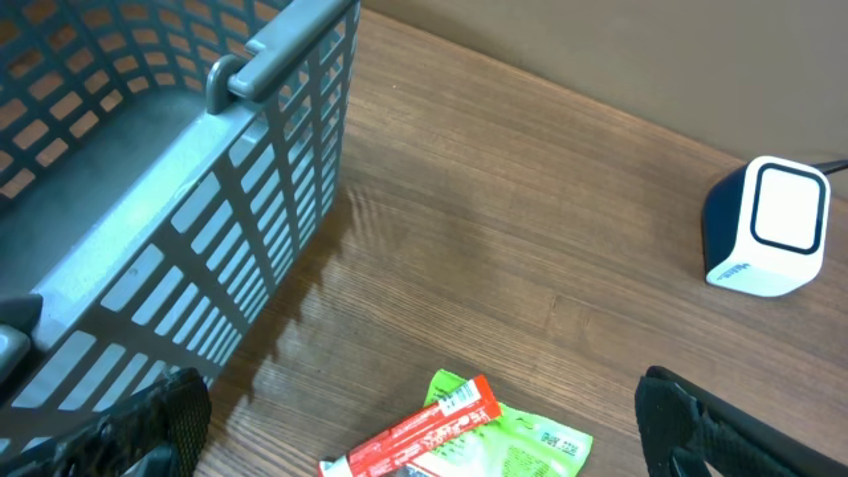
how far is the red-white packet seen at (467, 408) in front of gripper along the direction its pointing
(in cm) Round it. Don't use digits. seventeen centimetres
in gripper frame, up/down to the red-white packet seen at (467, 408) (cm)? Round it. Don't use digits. twenty centimetres down
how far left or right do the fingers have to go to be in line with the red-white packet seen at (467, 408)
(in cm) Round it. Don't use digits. three centimetres to the right
